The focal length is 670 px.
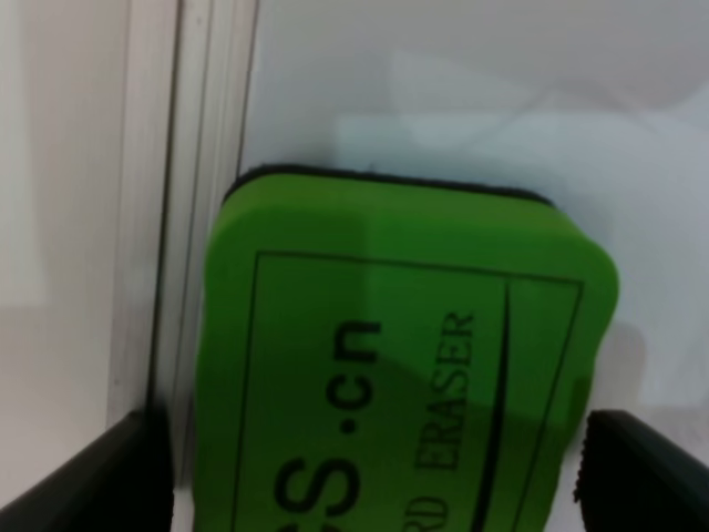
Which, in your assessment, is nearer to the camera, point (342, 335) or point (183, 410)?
point (342, 335)

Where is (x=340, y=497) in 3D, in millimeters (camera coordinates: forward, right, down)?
(98, -2, 34)

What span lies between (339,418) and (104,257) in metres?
0.043

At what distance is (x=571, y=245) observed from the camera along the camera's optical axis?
0.288 feet

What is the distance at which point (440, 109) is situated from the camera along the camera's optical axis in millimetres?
97

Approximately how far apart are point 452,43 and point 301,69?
0.021 m

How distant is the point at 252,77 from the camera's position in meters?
0.093

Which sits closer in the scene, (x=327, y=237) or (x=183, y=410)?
(x=327, y=237)

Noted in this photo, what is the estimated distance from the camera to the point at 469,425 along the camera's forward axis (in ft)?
0.315

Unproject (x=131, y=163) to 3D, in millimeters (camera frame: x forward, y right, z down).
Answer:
(97, -32, -14)

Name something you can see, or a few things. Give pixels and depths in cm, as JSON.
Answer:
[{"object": "eraser", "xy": [399, 365], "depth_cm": 9.1}]

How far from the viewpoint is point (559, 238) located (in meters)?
0.087

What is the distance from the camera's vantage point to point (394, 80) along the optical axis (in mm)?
94

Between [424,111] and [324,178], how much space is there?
18 mm

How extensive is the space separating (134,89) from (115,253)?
0.025 m

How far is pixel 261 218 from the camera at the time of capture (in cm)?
8.3

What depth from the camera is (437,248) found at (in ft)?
0.282
